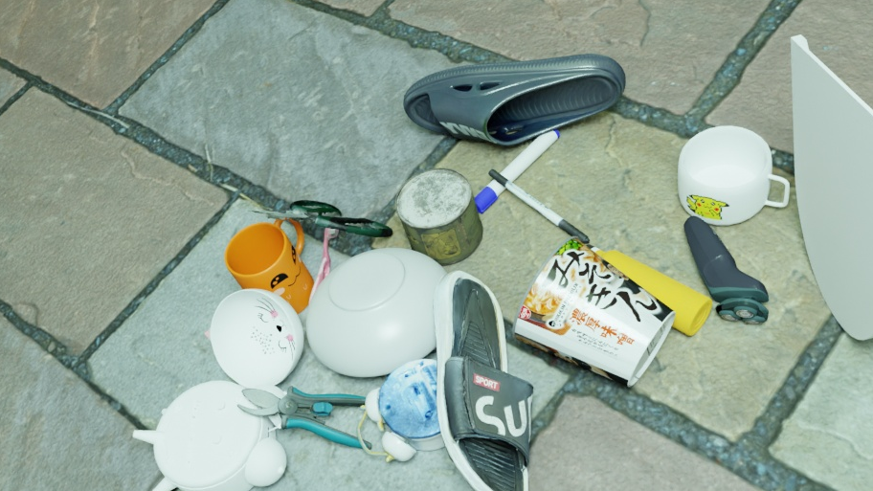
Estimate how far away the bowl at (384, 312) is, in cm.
97.6
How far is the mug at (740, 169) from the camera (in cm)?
94.1
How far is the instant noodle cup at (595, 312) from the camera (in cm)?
87.8
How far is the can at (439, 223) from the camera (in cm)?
102.7
